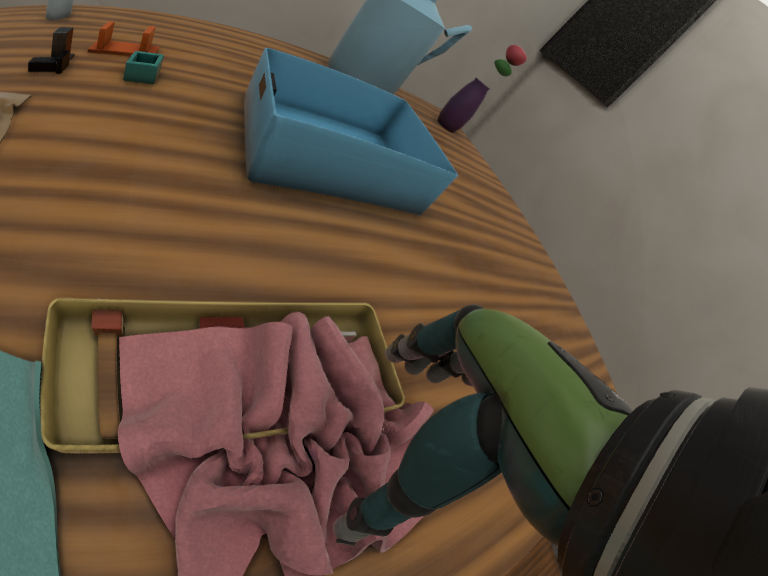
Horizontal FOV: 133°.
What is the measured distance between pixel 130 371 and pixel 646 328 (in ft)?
4.81

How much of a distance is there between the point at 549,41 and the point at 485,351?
188.2cm

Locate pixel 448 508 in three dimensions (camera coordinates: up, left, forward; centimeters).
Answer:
(-22.3, -6.5, 28.0)

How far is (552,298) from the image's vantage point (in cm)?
70.9

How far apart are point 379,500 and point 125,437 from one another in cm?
16.3

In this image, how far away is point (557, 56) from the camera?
3.937ft

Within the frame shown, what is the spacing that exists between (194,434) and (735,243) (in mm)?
1517

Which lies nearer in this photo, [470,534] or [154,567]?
[154,567]

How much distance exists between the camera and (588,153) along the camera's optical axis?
3.914 feet

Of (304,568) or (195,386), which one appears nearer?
(304,568)

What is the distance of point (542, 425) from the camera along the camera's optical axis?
0.07 m

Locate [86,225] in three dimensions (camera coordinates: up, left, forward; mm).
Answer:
(60, 283, 222)

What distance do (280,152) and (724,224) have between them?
142.7 centimetres

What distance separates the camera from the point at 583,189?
1227 millimetres

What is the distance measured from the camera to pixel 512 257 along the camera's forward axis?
0.69m

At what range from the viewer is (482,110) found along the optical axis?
1.59 meters

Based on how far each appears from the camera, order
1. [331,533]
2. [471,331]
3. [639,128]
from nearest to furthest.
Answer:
1. [471,331]
2. [331,533]
3. [639,128]

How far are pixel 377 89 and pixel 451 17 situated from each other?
97.4cm

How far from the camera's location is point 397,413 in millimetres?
290

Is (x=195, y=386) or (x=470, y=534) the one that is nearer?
(x=195, y=386)

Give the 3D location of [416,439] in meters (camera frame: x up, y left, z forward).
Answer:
(-0.050, -0.011, 0.102)

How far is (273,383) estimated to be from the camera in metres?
0.22

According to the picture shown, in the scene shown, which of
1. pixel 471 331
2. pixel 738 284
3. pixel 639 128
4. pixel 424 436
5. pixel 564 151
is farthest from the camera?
pixel 564 151
